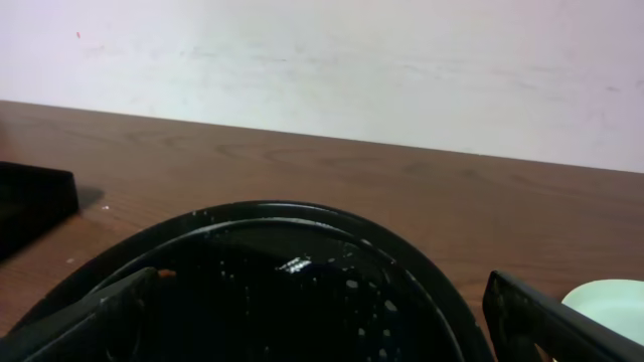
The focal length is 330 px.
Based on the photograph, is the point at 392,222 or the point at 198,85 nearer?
the point at 392,222

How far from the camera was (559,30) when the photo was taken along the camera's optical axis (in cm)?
49.2

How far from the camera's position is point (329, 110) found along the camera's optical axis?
0.627 metres

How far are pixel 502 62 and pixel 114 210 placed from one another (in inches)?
24.33

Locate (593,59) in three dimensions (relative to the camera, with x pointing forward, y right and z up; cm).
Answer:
(49.9, 42.3, 18.5)

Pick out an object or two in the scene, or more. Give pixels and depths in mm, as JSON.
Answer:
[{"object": "plate", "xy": [609, 301], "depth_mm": 282}]

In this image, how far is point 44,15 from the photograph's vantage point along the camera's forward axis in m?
0.678

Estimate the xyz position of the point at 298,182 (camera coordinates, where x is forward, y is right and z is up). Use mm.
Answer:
(486, -31, -4)

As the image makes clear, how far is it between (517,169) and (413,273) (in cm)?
34.8

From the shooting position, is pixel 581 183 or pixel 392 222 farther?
pixel 581 183

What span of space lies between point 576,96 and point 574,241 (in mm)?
278

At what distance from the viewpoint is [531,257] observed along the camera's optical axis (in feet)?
1.170

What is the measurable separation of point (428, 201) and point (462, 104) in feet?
0.739

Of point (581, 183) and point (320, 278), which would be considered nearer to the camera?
point (320, 278)

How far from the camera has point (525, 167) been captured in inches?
21.63

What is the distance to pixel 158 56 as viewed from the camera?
2.152 feet

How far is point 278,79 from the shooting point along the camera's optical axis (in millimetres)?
621

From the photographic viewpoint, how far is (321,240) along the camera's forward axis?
0.359 m
